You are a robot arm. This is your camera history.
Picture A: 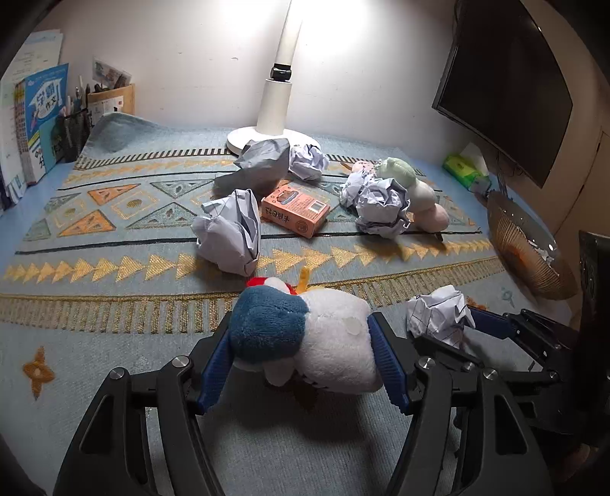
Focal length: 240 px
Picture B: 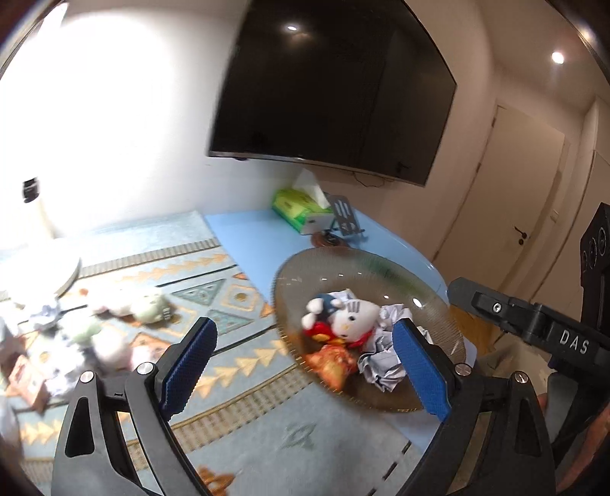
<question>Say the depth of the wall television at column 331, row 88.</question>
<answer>37.5 centimetres</answer>
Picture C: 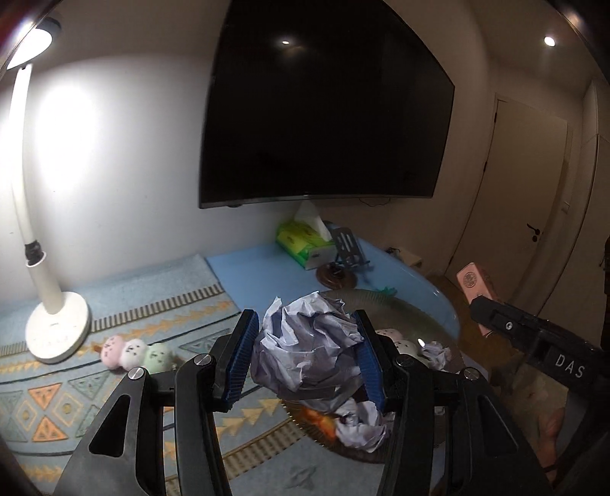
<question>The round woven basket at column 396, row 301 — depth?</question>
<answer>35.9 centimetres</answer>
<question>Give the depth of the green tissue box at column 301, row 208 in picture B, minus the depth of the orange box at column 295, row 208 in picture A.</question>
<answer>30.8 centimetres</answer>
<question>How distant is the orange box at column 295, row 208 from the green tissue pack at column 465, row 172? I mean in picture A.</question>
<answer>58.8 centimetres</answer>
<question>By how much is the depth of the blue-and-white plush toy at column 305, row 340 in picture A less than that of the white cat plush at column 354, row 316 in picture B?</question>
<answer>16.4 centimetres</answer>
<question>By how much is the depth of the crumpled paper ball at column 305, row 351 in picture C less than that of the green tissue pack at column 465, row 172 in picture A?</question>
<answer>42.0 centimetres</answer>
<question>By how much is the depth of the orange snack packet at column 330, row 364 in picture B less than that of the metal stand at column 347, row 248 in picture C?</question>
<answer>25.7 centimetres</answer>
